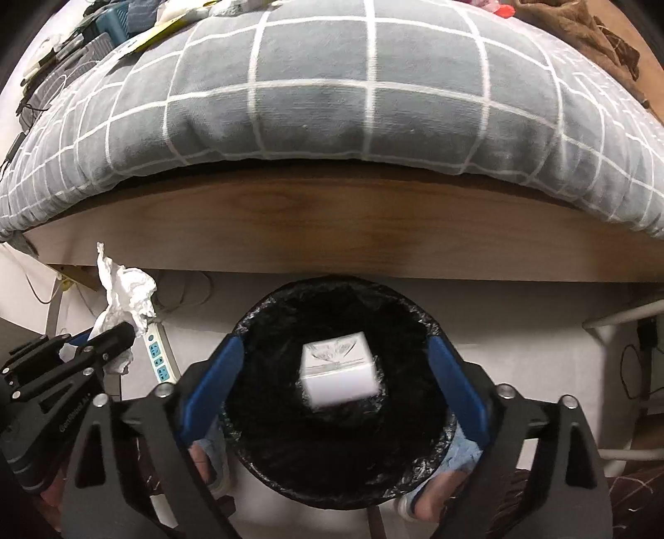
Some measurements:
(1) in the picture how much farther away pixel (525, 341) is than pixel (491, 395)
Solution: Roughly 16.5 in.
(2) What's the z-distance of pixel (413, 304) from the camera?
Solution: It's 10.9 in away.
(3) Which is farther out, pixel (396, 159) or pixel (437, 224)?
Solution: Pixel (437, 224), by depth.
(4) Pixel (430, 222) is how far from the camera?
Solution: Roughly 7.3 in.
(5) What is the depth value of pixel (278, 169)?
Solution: Looks like 5.8 in.
